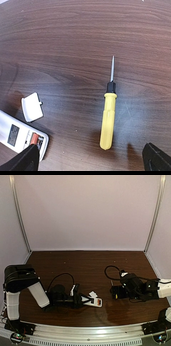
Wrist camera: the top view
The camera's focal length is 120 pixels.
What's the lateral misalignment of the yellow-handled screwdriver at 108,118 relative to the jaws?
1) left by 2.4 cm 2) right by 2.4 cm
2)
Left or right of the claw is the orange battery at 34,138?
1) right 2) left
2)
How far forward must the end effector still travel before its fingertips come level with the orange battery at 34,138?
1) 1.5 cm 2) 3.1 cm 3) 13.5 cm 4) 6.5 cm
4)
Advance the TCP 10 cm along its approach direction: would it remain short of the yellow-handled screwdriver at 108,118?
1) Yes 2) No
2)
